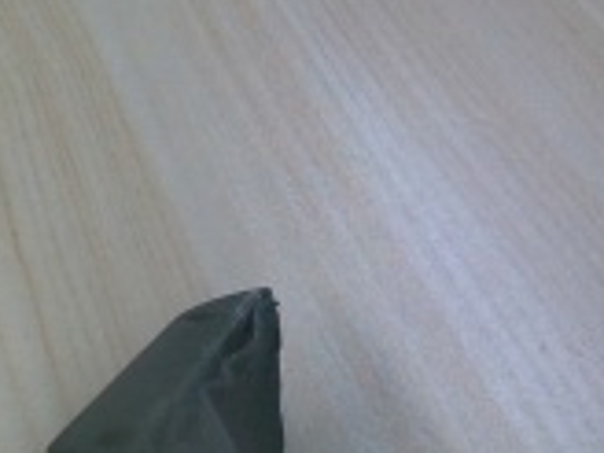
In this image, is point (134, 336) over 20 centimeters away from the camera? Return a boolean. False
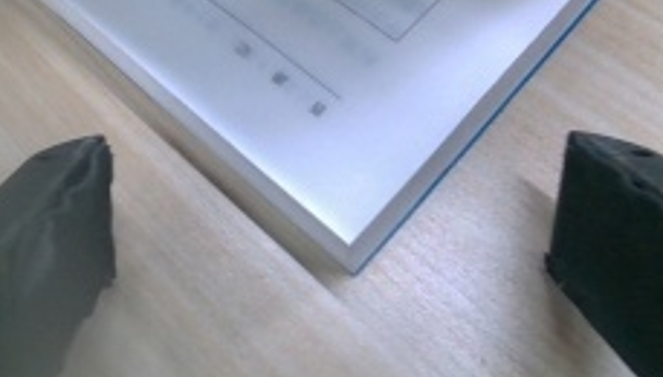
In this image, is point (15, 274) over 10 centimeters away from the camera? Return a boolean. False
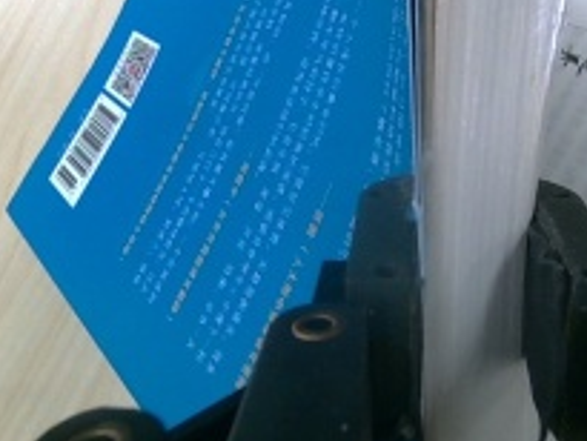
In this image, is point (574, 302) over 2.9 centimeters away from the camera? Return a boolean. True
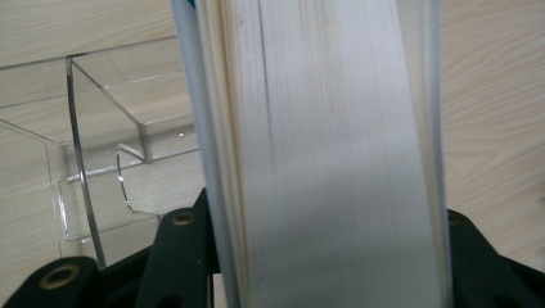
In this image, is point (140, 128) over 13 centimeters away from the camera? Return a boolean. True
